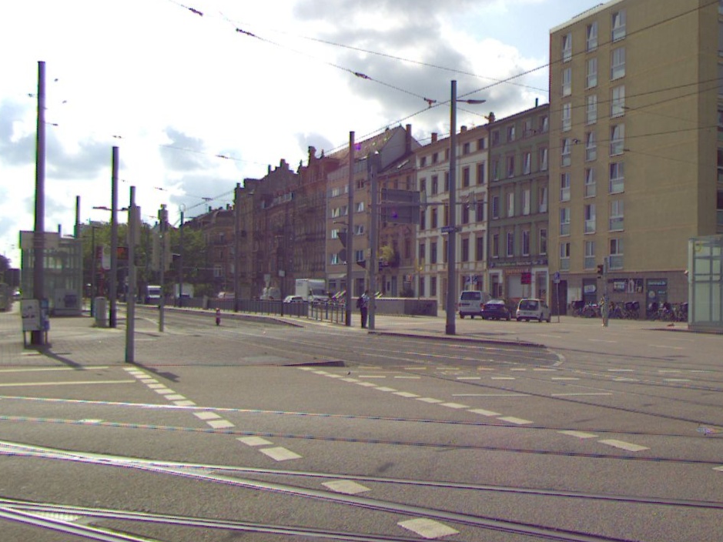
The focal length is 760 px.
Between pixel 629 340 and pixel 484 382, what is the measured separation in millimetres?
13570

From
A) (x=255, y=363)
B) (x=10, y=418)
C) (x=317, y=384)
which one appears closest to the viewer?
(x=10, y=418)

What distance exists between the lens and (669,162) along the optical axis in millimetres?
50410

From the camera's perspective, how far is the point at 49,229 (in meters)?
22.7

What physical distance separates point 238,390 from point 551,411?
4.91 metres

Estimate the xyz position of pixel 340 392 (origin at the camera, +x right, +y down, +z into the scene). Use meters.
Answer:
(-0.30, 1.77, 11.56)

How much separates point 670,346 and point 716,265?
1340cm

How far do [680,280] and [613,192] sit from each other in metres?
9.20

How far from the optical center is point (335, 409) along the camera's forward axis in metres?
9.74

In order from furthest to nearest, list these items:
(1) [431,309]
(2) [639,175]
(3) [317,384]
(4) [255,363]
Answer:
(1) [431,309]
(2) [639,175]
(4) [255,363]
(3) [317,384]

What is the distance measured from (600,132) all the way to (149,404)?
5266 cm

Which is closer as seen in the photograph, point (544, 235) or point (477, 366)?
point (477, 366)

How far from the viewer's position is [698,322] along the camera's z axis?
34047 mm

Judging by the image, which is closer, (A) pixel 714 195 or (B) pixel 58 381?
(B) pixel 58 381

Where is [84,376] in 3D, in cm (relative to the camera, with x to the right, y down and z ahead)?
(-468, 172, 1344)

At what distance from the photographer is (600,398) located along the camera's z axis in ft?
36.1

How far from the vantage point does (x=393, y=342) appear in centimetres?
2444

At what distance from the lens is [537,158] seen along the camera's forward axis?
64158 millimetres

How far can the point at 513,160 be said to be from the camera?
68.2 m

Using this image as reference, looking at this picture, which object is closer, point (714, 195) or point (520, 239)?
point (714, 195)

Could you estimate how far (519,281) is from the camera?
218 ft

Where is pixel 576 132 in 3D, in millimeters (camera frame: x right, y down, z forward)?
(17252, -10665, 59472)

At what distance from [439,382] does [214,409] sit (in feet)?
14.9
